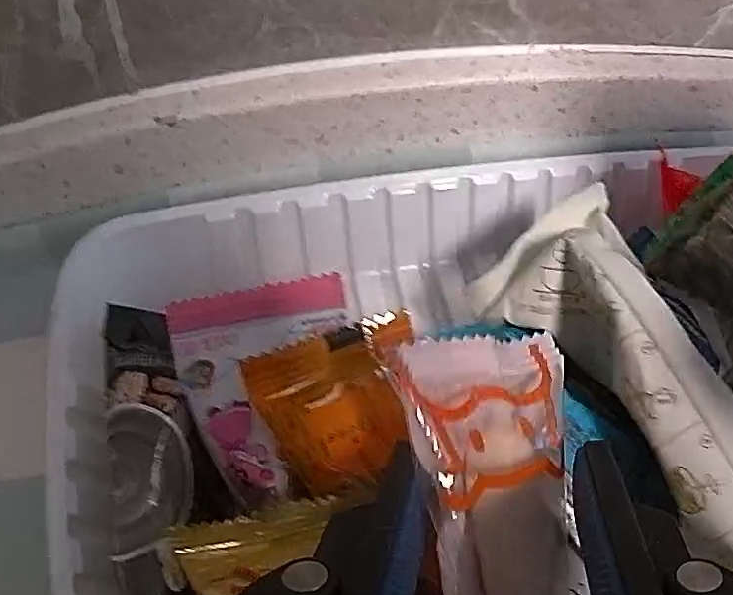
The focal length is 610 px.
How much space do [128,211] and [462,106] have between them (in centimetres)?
12.2

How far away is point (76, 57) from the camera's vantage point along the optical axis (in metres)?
0.170

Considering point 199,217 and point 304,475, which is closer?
point 304,475

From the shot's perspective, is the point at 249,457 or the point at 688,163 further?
the point at 688,163

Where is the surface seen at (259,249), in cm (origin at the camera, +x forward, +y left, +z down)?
(20.2, 3.6, -1.6)

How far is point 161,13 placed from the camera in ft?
0.542

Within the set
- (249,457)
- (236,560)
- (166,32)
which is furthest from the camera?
(166,32)

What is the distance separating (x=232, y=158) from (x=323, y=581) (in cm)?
15.2

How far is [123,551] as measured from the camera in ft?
0.417

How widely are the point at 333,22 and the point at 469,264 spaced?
9.6 cm

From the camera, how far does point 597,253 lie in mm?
144

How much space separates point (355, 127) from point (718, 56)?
0.487 feet

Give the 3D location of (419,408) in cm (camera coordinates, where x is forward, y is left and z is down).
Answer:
(11.7, -1.0, 2.1)

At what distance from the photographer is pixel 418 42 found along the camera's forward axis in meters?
0.192

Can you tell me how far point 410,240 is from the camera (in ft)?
0.689

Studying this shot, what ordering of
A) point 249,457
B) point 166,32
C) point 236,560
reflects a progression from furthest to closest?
point 166,32 → point 249,457 → point 236,560

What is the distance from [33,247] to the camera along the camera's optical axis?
209mm

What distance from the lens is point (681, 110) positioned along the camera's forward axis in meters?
0.211

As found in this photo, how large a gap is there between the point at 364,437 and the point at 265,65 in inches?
4.91

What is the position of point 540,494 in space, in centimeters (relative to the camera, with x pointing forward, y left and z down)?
(12.0, -3.5, 4.1)

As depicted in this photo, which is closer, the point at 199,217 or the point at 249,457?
the point at 249,457

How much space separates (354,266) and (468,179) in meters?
0.049

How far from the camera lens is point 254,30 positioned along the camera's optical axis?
178mm
